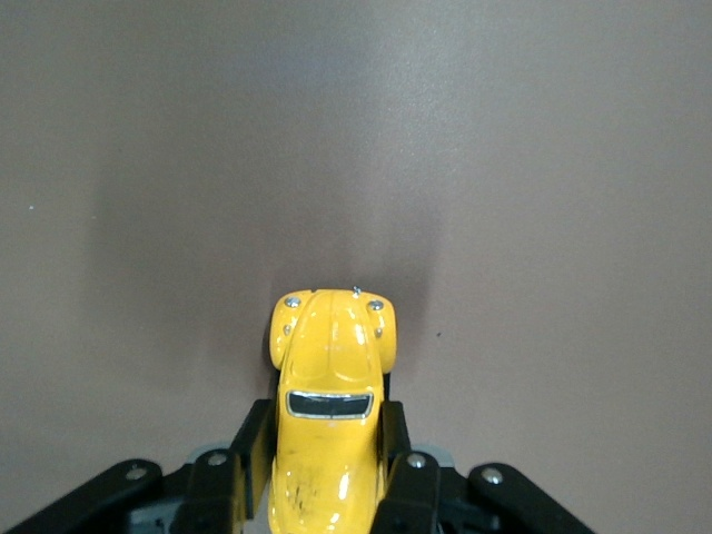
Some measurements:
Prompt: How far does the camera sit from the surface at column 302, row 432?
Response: Close to 0.144 meters.

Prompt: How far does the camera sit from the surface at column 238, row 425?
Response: Close to 0.172 meters.

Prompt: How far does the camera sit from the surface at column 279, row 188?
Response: Close to 0.173 meters.

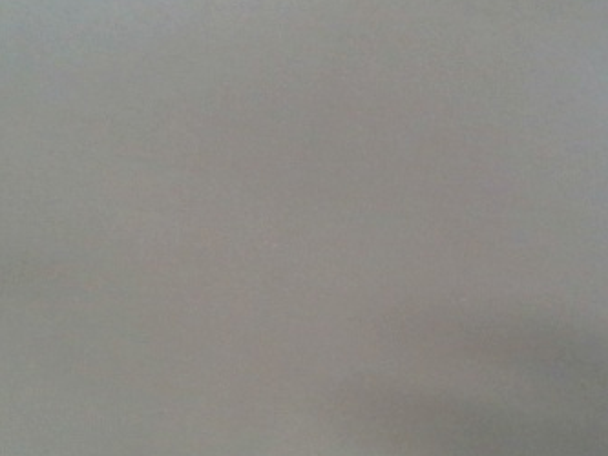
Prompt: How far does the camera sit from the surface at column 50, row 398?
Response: Close to 0.609 meters.

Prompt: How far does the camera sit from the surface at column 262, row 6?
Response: Close to 0.533 meters.

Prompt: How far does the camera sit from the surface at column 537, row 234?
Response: Close to 0.554 meters.

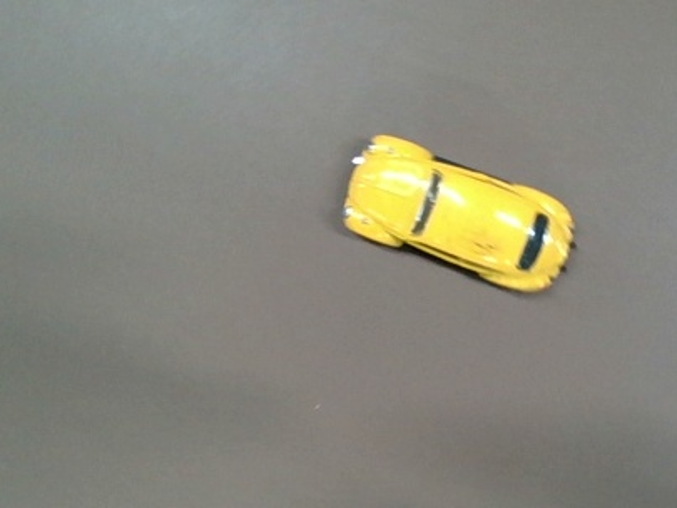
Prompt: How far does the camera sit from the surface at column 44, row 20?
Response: Close to 0.335 meters.

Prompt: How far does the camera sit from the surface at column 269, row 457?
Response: Close to 0.329 meters.

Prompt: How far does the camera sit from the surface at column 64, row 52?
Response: Close to 0.335 meters.

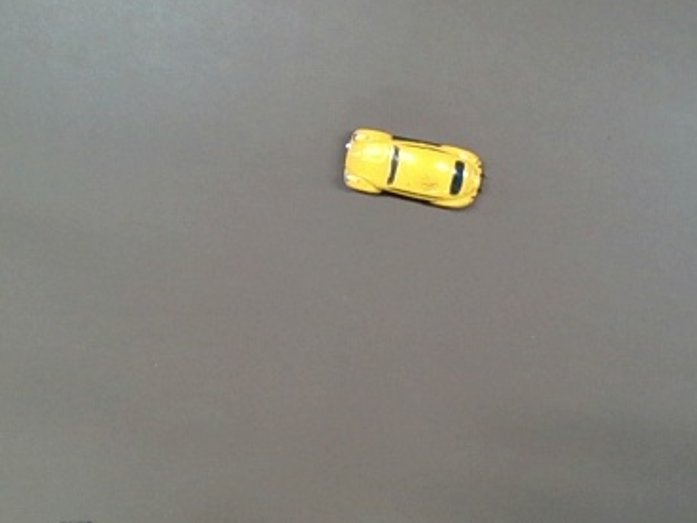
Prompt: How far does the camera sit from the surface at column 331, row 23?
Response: Close to 0.580 meters.

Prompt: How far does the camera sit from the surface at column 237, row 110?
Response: Close to 0.593 meters.

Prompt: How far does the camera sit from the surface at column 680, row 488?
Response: Close to 0.606 meters.

